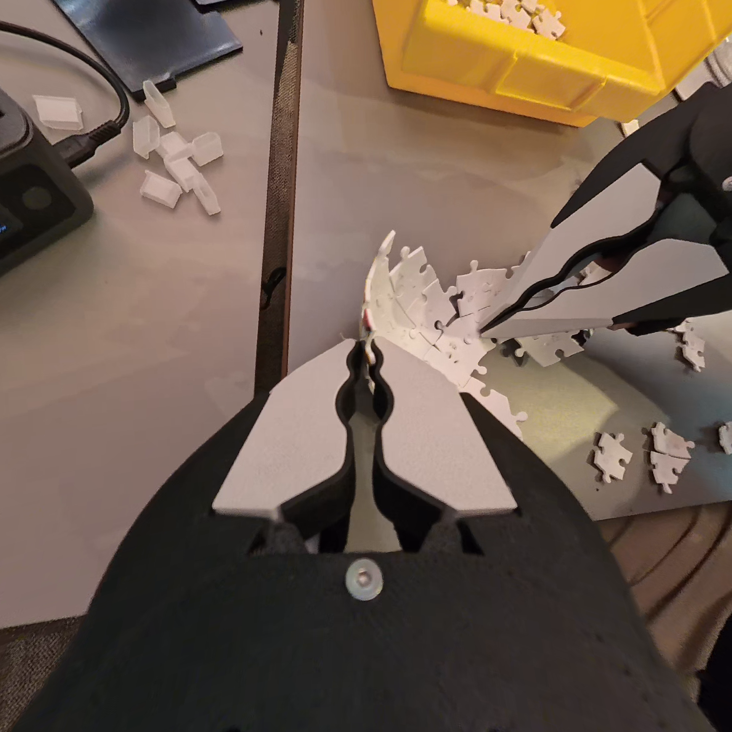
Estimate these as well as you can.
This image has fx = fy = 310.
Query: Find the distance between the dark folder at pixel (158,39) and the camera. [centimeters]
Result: Around 16.7 centimeters
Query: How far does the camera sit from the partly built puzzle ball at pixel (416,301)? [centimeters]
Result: Around 17.4 centimeters
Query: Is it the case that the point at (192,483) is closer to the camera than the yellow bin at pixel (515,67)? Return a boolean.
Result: True
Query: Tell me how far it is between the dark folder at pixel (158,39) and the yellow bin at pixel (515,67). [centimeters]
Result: Around 20.2 centimeters
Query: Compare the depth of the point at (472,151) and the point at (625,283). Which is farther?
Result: The point at (472,151)
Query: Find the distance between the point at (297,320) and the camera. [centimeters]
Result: Around 16.3 centimeters
